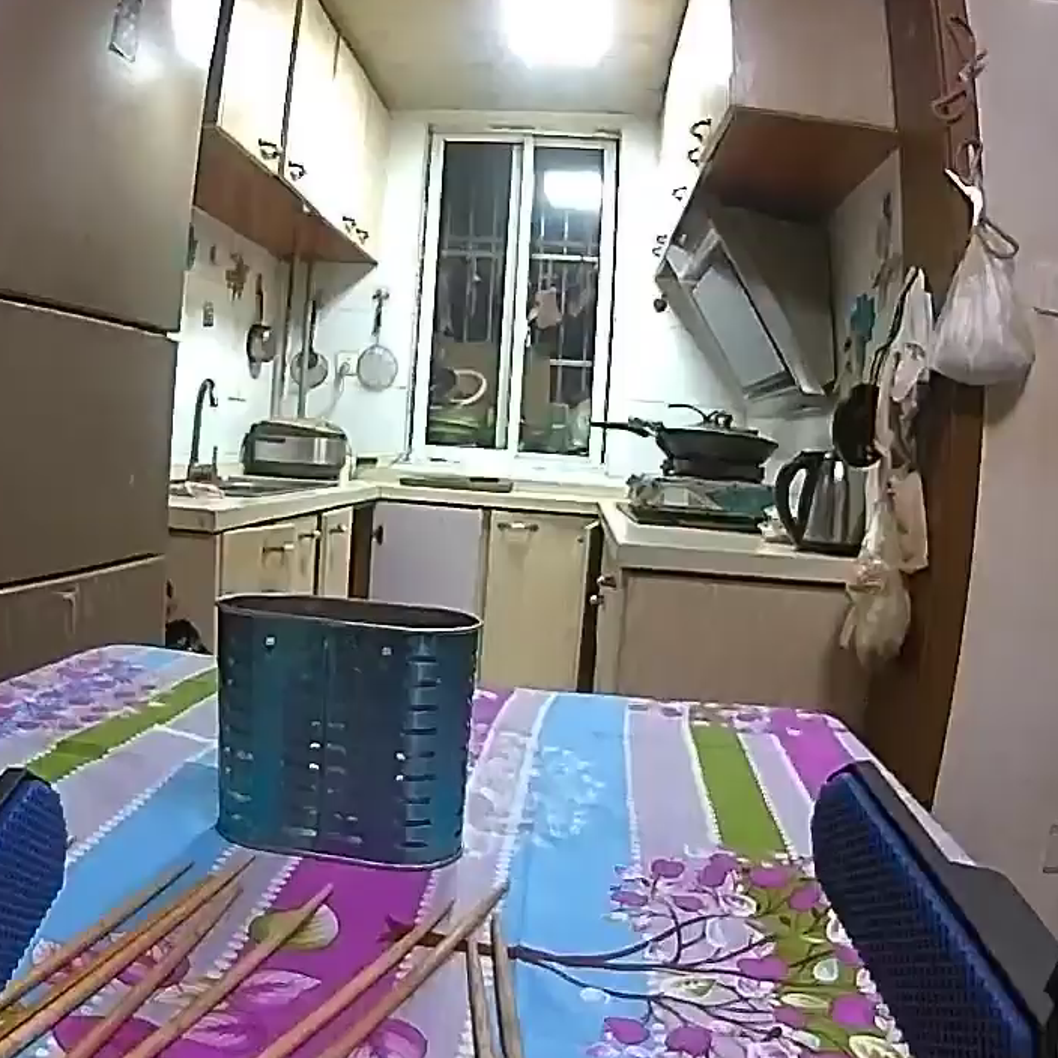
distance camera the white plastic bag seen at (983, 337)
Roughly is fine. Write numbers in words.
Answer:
one hundred twenty-eight centimetres
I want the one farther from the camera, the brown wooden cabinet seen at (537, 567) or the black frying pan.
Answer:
the brown wooden cabinet
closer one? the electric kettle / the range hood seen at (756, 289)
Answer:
the electric kettle
